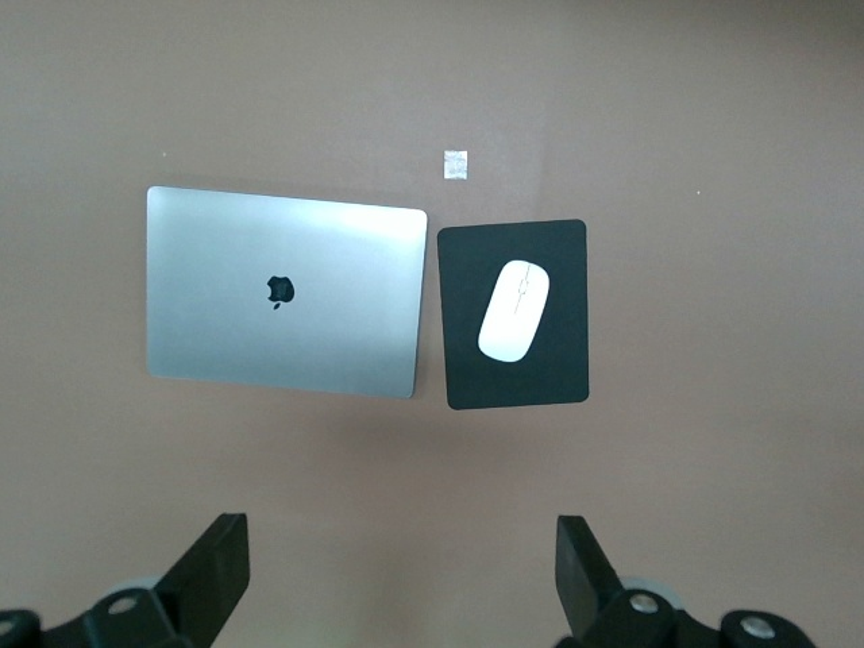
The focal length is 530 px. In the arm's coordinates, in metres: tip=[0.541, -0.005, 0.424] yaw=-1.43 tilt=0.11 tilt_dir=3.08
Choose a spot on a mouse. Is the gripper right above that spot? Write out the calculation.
Mouse: pixel (517, 303)
Going straight down, the gripper lands at: (434, 312)
Error right in the picture ≈ 0.092 m
Error up in the picture ≈ 0.009 m
Picture right, in the arm's axes = (cos(yaw), sin(yaw)) = (cos(-1.43), sin(-1.43)) = (0.140, -0.990)
Picture up, in the arm's axes = (-sin(yaw), cos(yaw)) = (0.990, 0.140)
Move = error right * picture right + error up * picture up = 0.092 * (0.140, -0.990) + 0.009 * (0.990, 0.140) = (0.022, -0.090) m
New position = tip + move = (0.541, -0.005) + (0.022, -0.090) = (0.563, -0.095) m
Length of the move = sqrt(0.022^2 + (-0.090)^2) = 0.093 m
Lined up (within 0.02 m)? 0.093 >= 0.02, so no
